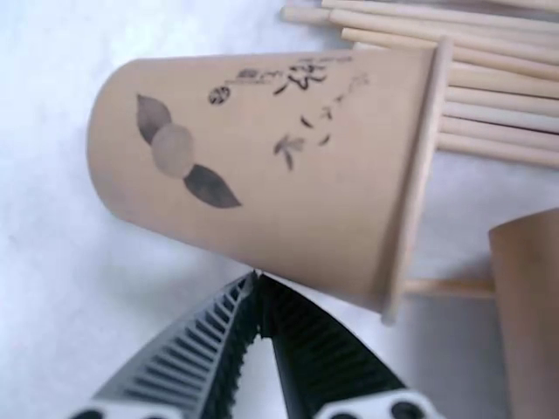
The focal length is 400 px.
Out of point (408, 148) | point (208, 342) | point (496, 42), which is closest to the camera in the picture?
point (408, 148)

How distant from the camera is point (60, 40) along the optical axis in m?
0.150

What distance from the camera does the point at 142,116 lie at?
0.104 metres

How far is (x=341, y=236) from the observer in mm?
83

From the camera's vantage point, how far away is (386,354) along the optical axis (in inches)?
5.15

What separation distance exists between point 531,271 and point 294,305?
6.3 cm

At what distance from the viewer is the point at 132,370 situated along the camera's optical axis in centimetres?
9.1

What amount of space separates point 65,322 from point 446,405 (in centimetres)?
13.1

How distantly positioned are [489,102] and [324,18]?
0.063 meters

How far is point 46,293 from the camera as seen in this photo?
0.465 ft

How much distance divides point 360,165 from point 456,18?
0.304 ft

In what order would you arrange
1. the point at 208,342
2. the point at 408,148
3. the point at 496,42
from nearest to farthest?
the point at 408,148 < the point at 208,342 < the point at 496,42

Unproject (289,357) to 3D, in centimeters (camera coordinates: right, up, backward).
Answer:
(0.5, -3.7, -9.8)

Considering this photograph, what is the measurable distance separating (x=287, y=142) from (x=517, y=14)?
11.0 centimetres

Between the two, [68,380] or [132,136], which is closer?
[132,136]

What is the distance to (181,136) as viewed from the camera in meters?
0.098

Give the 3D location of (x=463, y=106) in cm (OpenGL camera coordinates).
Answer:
(6.5, 3.3, -13.4)

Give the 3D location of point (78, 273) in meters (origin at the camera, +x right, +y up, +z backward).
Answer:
(-0.068, -0.024, -0.141)

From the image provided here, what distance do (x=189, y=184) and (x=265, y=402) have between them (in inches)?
3.16

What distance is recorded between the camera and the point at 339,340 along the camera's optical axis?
10.1 cm

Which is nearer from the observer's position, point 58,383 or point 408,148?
point 408,148

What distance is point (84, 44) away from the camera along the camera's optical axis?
0.149 m
